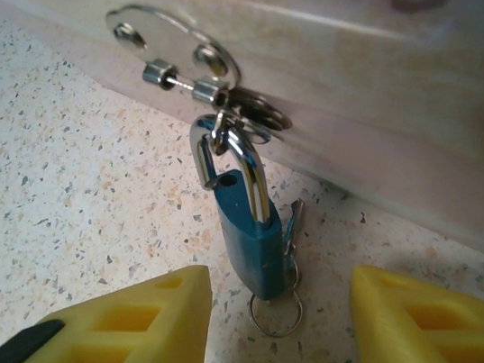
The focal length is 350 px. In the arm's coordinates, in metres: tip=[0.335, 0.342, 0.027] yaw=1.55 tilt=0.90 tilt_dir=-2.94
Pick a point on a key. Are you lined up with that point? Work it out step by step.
Key: at (292, 219)
Spot straight below the gripper: (279, 283)
Gap right in the image: about 0.001 m
Gap up in the image: about 0.020 m
Image right, in the arm's axes = (cos(yaw), sin(yaw)) = (cos(1.55), sin(1.55)) = (0.021, 1.000)
Image up, in the arm's axes = (-sin(yaw), cos(yaw)) = (-1.000, 0.021)
Move = gap right * image right + gap up * image up = 0.001 * (0.021, 1.000) + 0.020 * (-1.000, 0.021) = (-0.020, 0.001) m
Goal = tip + move = (0.335, 0.342) + (-0.020, 0.001) = (0.315, 0.343) m
Distance to move = sqrt((-0.020)^2 + 0.001^2) = 0.02002 m
Lined up (within 0.02 m)? 0.02002 >= 0.02, so no
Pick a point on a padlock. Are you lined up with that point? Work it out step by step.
Padlock: at (251, 239)
Spot straight below the gripper: (279, 283)
Gap right in the image: about 0.000 m
Gap up in the image: about 0.008 m
Image right, in the arm's axes = (cos(yaw), sin(yaw)) = (cos(1.55), sin(1.55)) = (0.021, 1.000)
Image up, in the arm's axes = (-sin(yaw), cos(yaw)) = (-1.000, 0.021)
Move = gap right * image right + gap up * image up = 0.000 * (0.021, 1.000) + 0.008 * (-1.000, 0.021) = (-0.008, 0.000) m
Goal = tip + move = (0.335, 0.342) + (-0.008, 0.000) = (0.327, 0.342) m
Distance to move = sqrt((-0.008)^2 + 0.000^2) = 0.008 m
Lined up (within 0.02 m)? 0.008 < 0.02, so yes
